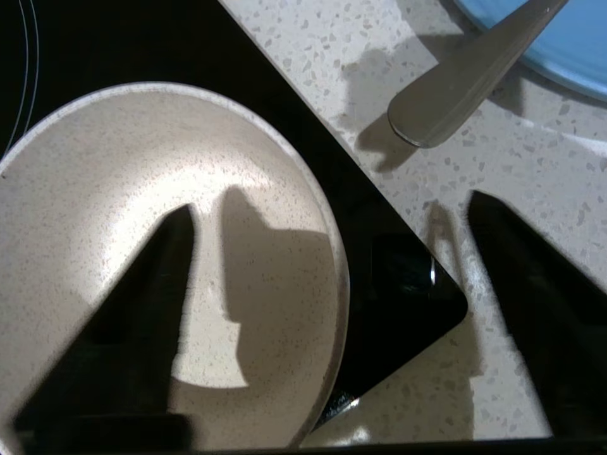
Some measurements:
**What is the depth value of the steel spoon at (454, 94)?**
Approximately 11.6 cm.

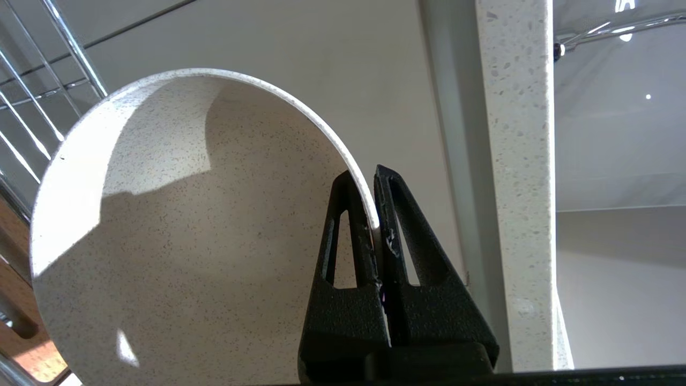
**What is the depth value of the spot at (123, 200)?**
Approximately 17.6 cm.

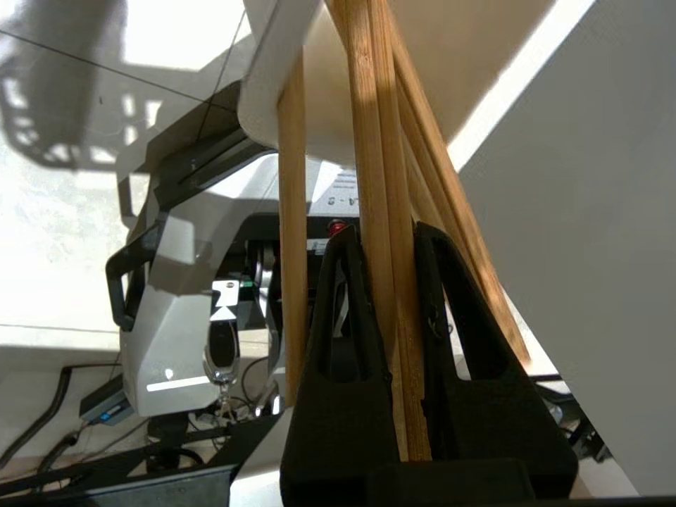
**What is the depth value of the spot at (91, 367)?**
Approximately 110.0 cm.

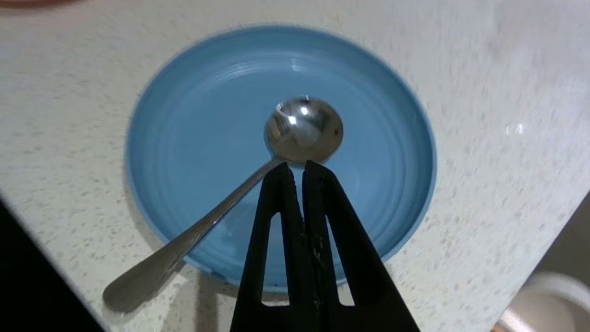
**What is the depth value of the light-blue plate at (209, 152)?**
Approximately 28.5 cm.

